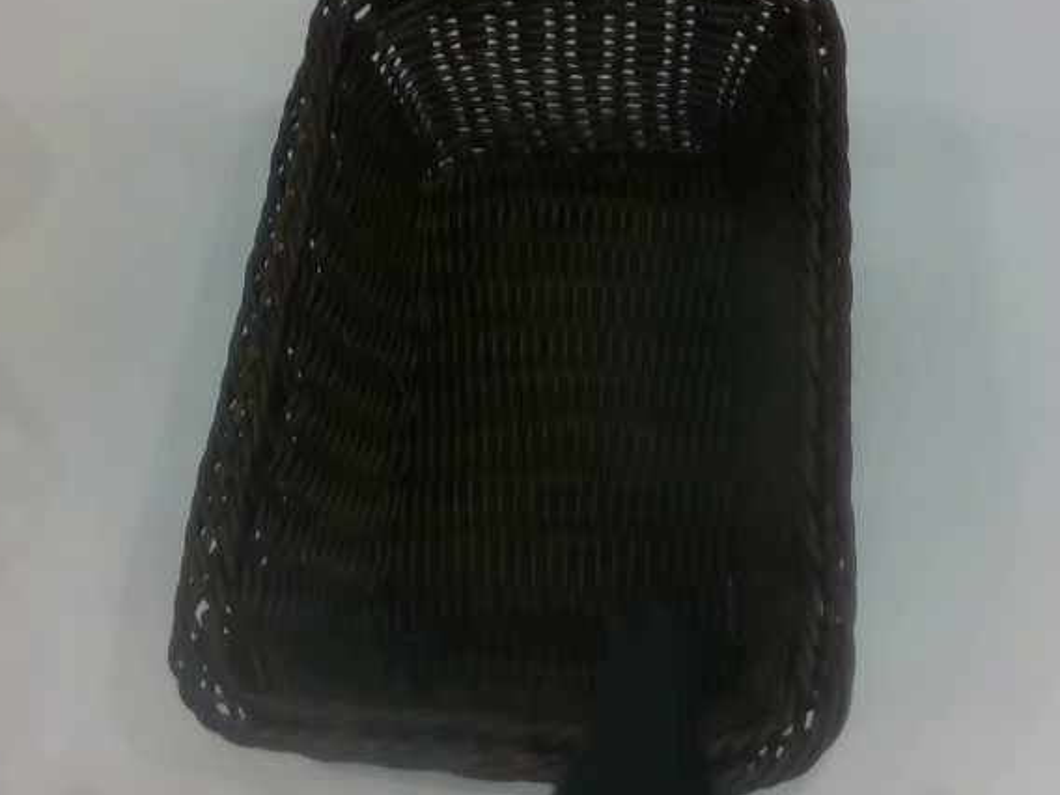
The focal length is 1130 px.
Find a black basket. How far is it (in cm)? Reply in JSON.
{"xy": [538, 418], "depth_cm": 44.2}
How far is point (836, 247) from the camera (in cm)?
37.4
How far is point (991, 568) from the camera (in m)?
0.428
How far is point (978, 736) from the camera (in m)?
0.403
